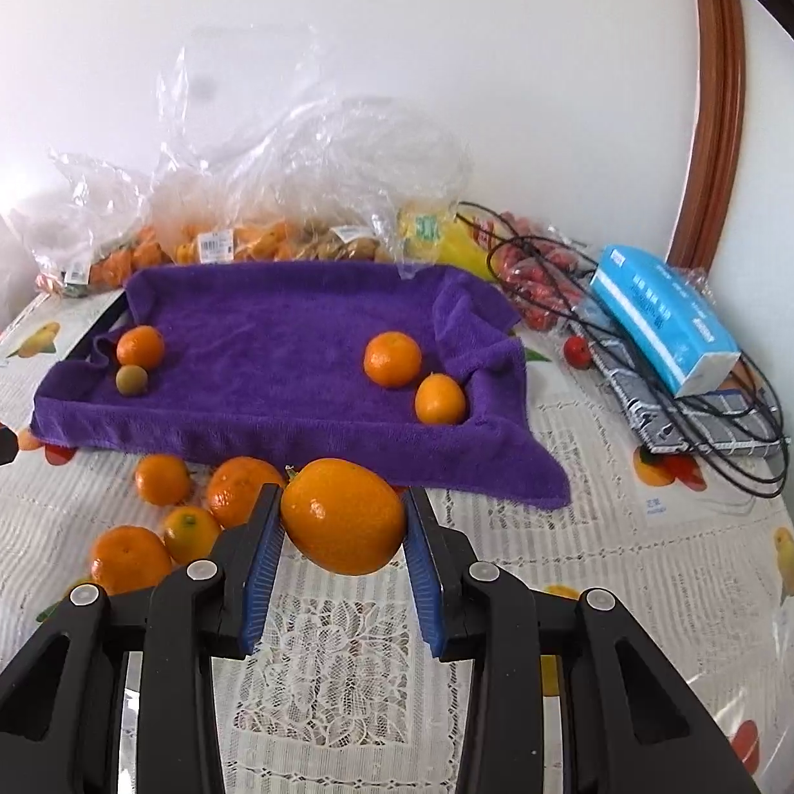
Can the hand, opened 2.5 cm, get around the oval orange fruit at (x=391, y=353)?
No
